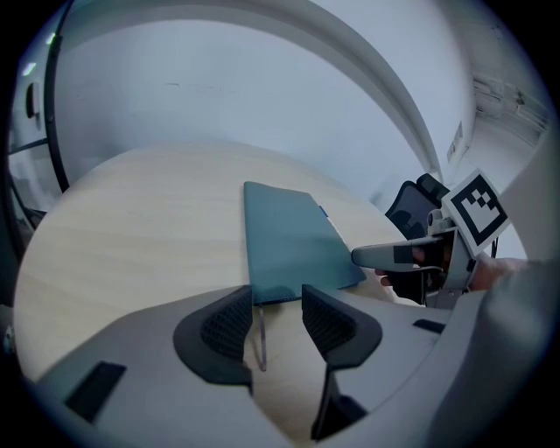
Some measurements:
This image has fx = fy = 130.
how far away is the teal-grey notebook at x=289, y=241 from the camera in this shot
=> Roughly 6.8 inches.
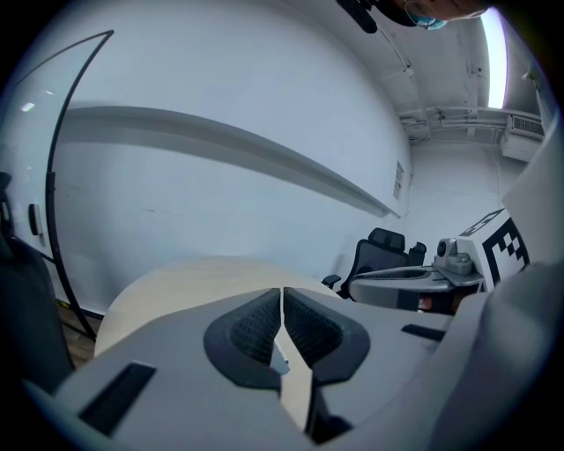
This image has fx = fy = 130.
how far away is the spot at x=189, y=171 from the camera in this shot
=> Roughly 24.4 inches.
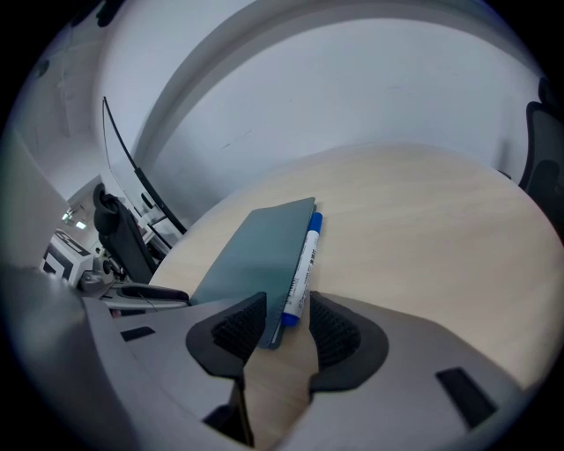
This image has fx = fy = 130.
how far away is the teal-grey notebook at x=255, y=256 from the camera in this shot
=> Roughly 7.1 inches.
